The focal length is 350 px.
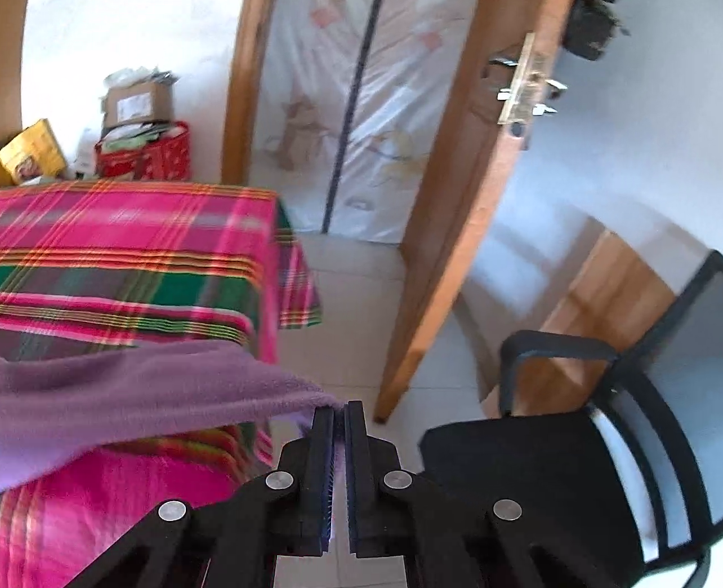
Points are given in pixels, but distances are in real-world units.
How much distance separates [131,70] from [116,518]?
1301mm

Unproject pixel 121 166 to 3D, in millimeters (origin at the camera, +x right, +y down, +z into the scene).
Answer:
(-696, -393, 796)

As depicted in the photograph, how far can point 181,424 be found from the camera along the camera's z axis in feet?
0.382

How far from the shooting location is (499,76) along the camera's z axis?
46.3 centimetres

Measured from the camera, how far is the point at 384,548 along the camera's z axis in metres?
0.060

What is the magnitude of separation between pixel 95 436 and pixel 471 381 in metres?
1.210

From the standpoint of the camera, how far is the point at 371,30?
1.108 meters

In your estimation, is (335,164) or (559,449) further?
(335,164)

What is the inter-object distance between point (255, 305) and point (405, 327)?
2.423ft

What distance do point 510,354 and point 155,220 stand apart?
1.664 feet

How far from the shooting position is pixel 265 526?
2.29 inches

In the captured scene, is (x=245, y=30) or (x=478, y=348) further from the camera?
(x=478, y=348)

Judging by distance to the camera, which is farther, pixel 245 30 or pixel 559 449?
pixel 245 30

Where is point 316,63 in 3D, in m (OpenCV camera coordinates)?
(-0.168, -0.936, 1.174)

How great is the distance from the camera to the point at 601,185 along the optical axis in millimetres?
737

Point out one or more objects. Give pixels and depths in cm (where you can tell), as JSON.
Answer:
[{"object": "black mesh office chair", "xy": [598, 441]}, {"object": "tiled floor", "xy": [344, 294], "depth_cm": 138.8}]

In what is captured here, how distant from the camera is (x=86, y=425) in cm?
10.7

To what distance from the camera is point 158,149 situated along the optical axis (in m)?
0.835
